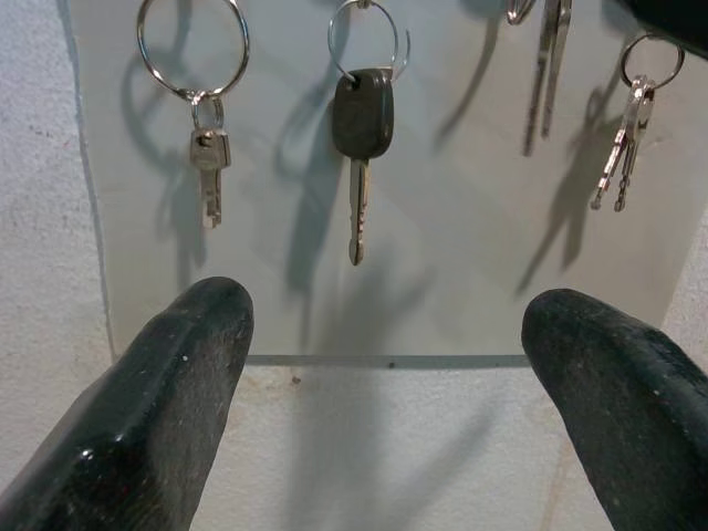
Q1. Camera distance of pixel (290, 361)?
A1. 232 millimeters.

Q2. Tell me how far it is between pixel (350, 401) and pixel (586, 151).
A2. 172 millimeters.

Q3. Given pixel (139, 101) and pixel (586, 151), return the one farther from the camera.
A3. Pixel (586, 151).

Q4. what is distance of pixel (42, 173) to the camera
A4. 185 millimeters.

